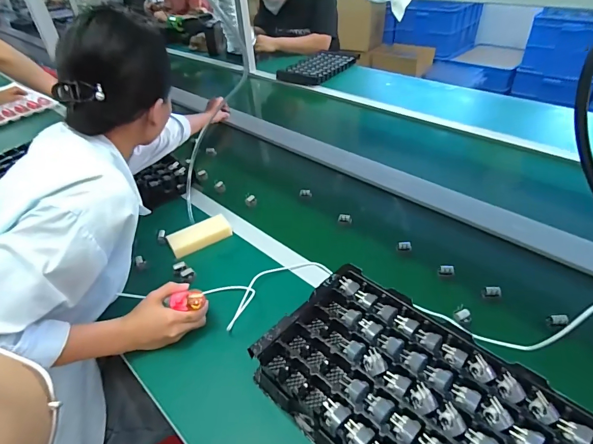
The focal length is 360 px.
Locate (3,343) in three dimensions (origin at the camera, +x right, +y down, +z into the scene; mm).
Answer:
(-332, 138, 411)

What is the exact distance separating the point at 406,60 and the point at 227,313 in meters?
2.546

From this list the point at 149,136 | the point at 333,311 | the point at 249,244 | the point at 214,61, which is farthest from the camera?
the point at 214,61

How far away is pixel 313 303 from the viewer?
0.508 meters

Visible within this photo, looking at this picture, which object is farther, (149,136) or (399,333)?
(149,136)

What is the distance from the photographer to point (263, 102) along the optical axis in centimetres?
206.1

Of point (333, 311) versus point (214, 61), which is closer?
point (333, 311)

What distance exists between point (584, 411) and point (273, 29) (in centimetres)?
194.9

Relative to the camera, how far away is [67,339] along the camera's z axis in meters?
0.472

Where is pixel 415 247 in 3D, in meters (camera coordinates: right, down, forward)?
(0.472, 0.100, 1.435)

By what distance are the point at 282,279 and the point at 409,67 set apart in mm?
2440

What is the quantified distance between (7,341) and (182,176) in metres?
0.495

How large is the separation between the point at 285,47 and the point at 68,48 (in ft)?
4.182

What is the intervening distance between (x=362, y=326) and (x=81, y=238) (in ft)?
1.238

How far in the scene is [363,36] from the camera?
2.416m

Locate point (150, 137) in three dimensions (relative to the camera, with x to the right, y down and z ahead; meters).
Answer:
(-0.260, -0.150, 0.642)

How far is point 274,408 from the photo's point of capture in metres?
0.487

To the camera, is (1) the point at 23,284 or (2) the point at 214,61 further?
(2) the point at 214,61

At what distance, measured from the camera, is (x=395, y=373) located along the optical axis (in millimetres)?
434

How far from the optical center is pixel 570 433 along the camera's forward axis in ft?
1.213

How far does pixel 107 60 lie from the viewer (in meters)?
0.526

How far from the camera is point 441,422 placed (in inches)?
15.10

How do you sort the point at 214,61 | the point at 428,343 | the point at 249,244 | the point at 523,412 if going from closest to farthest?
the point at 523,412 < the point at 428,343 < the point at 249,244 < the point at 214,61
